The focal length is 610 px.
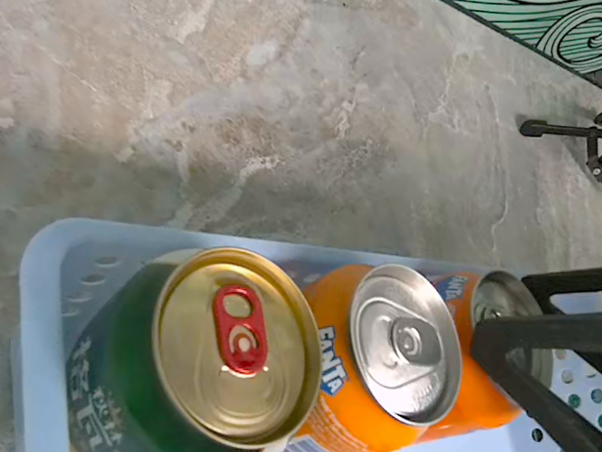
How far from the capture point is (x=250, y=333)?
173 mm

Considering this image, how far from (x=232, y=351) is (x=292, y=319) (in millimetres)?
24

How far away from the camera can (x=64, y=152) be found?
0.292m

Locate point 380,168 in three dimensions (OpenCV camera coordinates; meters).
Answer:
(0.057, -0.036, 0.434)

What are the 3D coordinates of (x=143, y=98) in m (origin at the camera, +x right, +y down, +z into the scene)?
(-0.082, -0.061, 0.331)

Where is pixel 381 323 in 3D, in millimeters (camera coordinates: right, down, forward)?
(28, 32, 206)

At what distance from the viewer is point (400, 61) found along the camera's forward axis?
1.640 feet

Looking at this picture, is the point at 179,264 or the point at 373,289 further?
the point at 373,289

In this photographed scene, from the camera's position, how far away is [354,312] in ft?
0.662

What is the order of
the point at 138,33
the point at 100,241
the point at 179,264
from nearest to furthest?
the point at 179,264, the point at 100,241, the point at 138,33

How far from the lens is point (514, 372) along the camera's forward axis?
22.3 cm

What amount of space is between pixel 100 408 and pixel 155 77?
215 millimetres

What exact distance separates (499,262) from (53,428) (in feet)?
1.286

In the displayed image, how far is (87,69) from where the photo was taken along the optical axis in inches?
12.50

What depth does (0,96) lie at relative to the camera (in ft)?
0.930

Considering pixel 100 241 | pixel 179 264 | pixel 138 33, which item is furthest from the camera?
pixel 138 33

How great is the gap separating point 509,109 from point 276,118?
0.297 metres

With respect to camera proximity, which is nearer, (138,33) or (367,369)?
(367,369)

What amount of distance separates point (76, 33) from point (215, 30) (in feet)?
0.294

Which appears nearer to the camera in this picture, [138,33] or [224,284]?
[224,284]

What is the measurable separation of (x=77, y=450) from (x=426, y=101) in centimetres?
39.2

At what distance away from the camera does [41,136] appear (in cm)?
28.8

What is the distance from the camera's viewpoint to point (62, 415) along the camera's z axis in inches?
6.57
